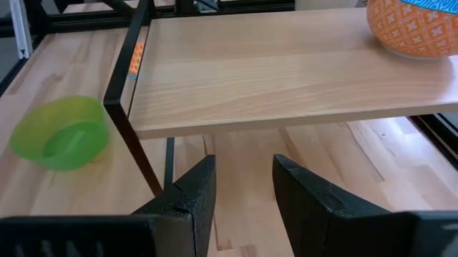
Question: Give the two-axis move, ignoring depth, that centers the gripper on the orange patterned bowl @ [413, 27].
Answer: 0.155m right; 0.069m up

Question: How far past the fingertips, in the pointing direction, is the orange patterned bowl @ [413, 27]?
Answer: Around 0.128m

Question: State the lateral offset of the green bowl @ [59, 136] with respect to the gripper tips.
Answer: 0.276m left

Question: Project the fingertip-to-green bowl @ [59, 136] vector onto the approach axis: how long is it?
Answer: Around 0.241m

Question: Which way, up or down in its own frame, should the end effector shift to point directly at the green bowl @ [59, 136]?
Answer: Down

